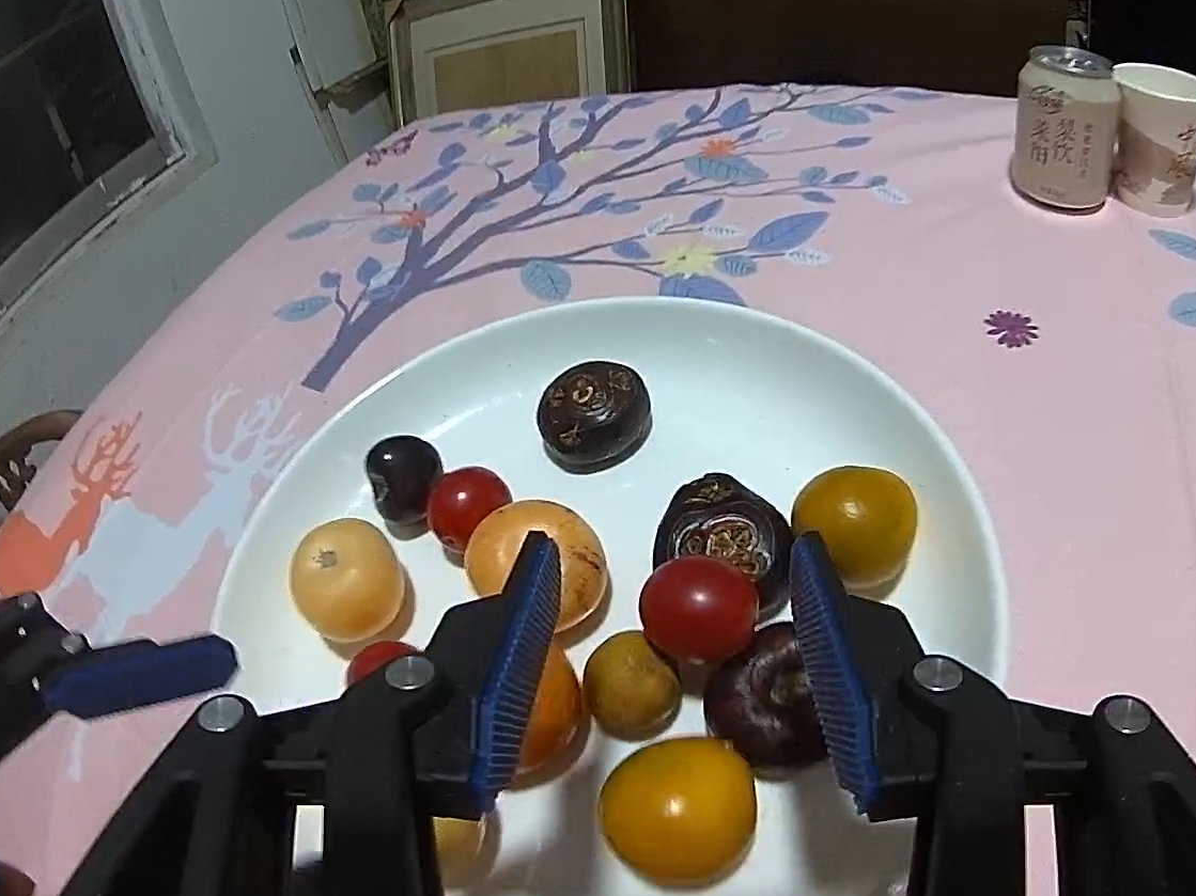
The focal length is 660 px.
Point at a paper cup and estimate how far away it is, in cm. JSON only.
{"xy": [1163, 106], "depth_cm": 27.6}
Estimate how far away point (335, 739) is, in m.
0.063
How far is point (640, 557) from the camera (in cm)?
21.6
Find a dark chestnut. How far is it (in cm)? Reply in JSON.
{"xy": [759, 703], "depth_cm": 15.3}
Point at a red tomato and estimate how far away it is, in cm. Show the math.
Pixel: (694, 601)
Edge pixels: (639, 609), (757, 609)
Apparent span = 757 − 639 = 118 px
True span ≈ 3.0 cm
Distance = focal length × true span ÷ apparent span = 660 × 3.0 ÷ 118 = 16.8 cm
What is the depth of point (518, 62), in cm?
126.3
